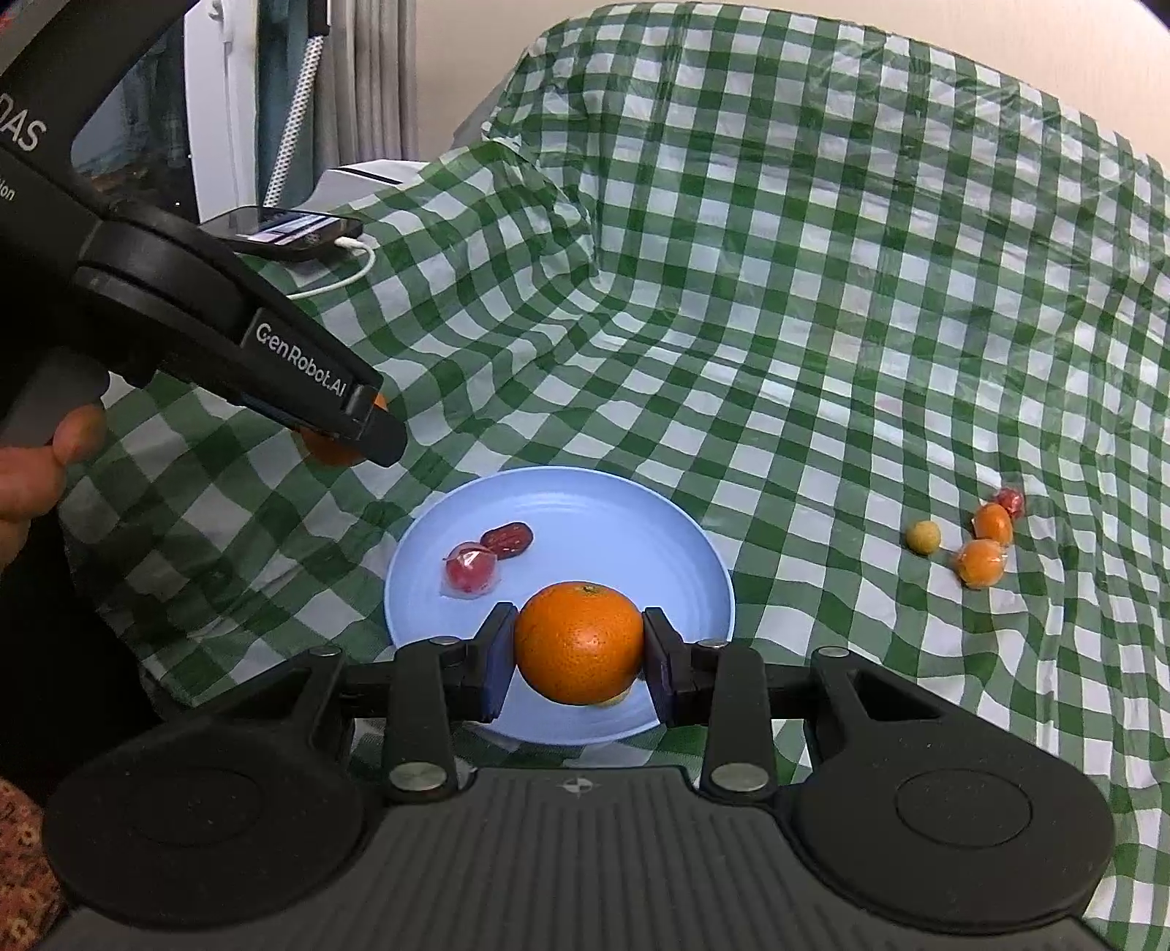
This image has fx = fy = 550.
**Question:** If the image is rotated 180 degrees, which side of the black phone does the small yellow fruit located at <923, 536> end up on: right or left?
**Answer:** left

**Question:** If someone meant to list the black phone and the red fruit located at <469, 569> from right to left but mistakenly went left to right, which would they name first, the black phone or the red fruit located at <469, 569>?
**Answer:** the black phone

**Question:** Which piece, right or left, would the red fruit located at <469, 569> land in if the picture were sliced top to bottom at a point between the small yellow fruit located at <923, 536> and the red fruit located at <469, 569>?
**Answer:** left

